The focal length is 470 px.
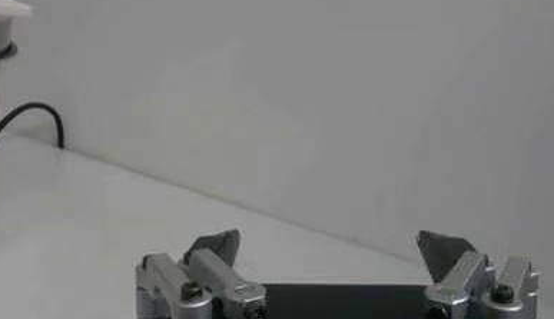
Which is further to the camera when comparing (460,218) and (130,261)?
(460,218)

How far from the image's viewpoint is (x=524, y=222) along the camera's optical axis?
0.470 m

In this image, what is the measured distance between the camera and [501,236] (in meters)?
0.480

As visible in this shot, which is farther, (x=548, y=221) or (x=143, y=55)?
(x=143, y=55)

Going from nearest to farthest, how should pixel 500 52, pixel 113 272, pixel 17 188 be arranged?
pixel 113 272 → pixel 500 52 → pixel 17 188

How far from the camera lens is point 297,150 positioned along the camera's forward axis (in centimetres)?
52.6

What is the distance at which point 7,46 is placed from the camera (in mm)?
342

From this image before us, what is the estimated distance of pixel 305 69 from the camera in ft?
1.648

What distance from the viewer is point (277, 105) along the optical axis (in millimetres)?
521

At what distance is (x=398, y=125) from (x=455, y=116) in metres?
0.059

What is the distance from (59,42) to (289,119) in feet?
1.004

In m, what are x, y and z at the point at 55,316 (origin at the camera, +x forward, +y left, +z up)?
(0.325, 0.146, -0.103)

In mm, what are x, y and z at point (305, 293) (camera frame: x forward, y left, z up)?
(167, -10, -47)

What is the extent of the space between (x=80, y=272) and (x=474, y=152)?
37.7 centimetres

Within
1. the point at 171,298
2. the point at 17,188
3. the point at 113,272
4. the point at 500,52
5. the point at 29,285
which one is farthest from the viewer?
the point at 17,188

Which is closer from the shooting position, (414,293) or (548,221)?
(414,293)

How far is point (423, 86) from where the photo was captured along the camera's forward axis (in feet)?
1.542

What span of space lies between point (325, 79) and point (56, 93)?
13.55 inches

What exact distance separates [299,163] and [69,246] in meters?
0.242

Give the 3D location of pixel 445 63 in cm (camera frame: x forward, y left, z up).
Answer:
(45.8, -17.1, 9.7)

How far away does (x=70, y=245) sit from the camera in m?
0.409

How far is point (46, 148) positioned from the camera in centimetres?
60.3

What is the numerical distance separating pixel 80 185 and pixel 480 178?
1.395 ft
